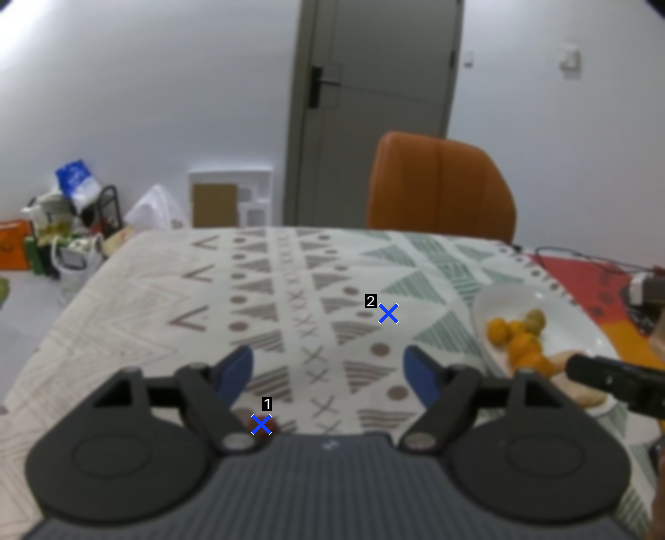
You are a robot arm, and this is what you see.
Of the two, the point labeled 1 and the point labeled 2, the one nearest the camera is the point labeled 1.
